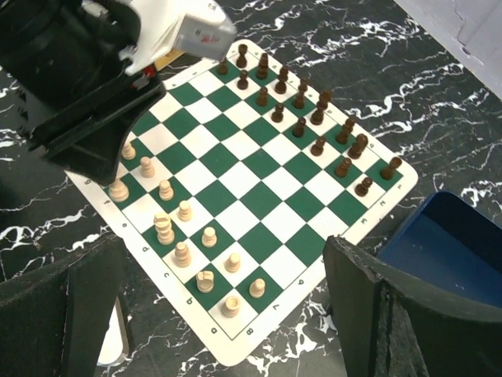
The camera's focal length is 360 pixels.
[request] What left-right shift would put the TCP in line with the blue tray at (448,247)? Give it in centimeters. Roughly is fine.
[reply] Should be 25cm to the right.
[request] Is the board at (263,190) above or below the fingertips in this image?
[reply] In the image, the board at (263,190) is above the fingertips.
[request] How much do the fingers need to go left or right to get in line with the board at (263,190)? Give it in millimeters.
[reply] Just about 37mm to the right.
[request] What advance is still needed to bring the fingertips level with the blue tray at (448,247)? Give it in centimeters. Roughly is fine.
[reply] Close to 14cm.
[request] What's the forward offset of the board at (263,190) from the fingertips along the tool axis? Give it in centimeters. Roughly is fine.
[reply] 20cm along the approach axis.
